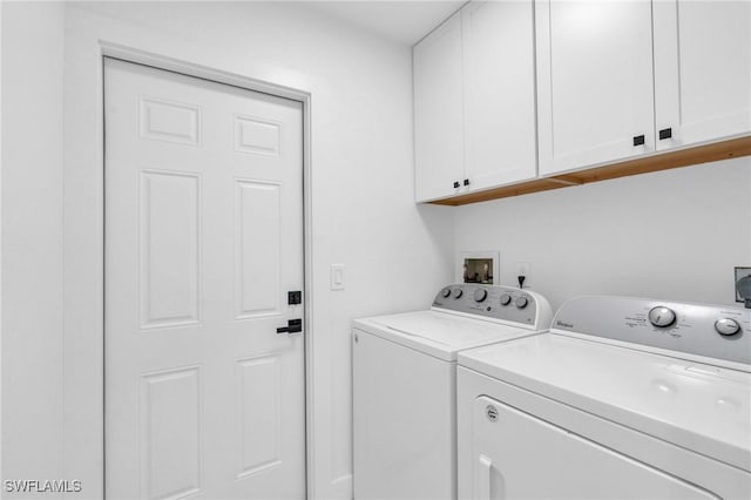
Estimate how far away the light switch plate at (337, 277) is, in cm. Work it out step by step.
Edge pixels: (337, 264), (337, 290)
True size: about 13.4 cm
Apparent size = 290 - 264 = 26 px
Focal length: about 340 px
Depth = focal length * true size / apparent size = 340 * 13.4 / 26 = 175.2 cm
